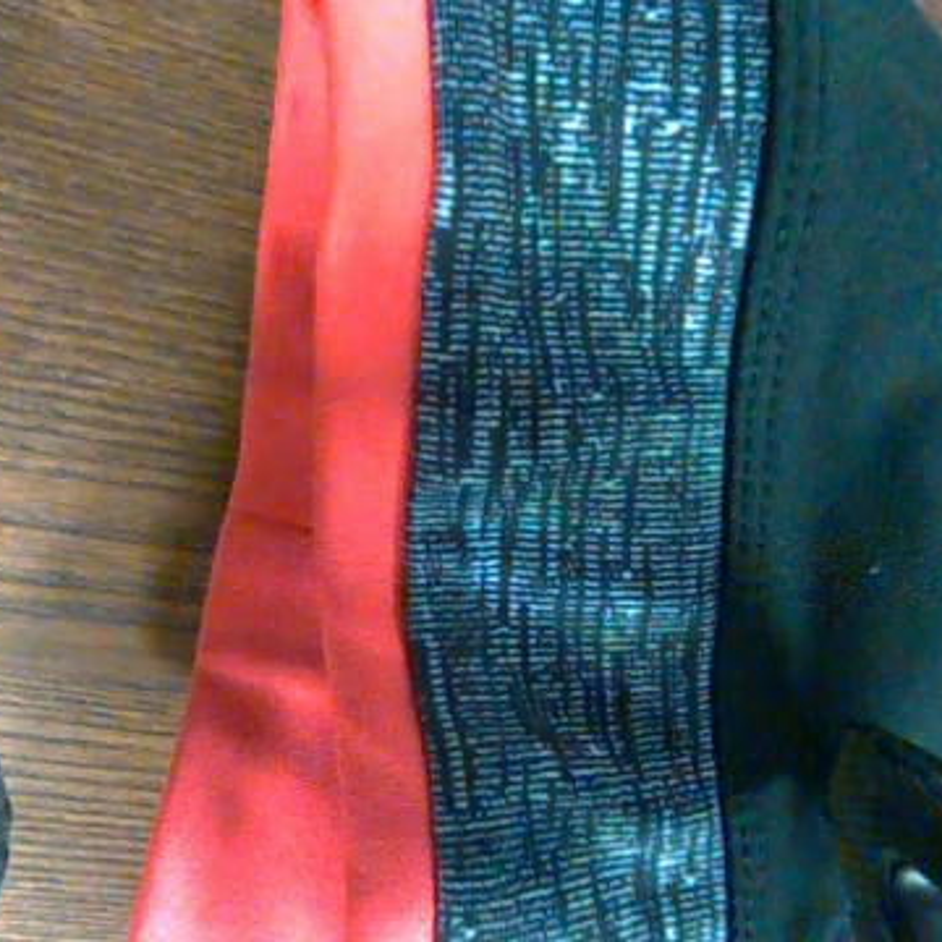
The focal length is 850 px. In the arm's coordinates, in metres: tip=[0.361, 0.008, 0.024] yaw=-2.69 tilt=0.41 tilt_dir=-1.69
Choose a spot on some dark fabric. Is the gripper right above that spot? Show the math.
Dark fabric: at (574, 482)
Going straight down, the gripper lands at: (391, 721)
Error right in the image: about 0.026 m
Error up in the image: about 0.029 m
Image right, in the arm's axes = (cos(yaw), sin(yaw)) = (cos(-2.69), sin(-2.69)) = (-0.900, -0.436)
Image up, in the arm's axes = (-sin(yaw), cos(yaw)) = (0.436, -0.900)
Move = error right * image right + error up * image up = 0.026 * (-0.900, -0.436) + 0.029 * (0.436, -0.900) = (-0.011, -0.037) m
New position = tip + move = (0.361, 0.008) + (-0.011, -0.037) = (0.350, -0.029) m
Length of the move = sqrt((-0.011)^2 + (-0.037)^2) = 0.039 m
Lined up (within 0.02 m)? 0.039 >= 0.02, so no
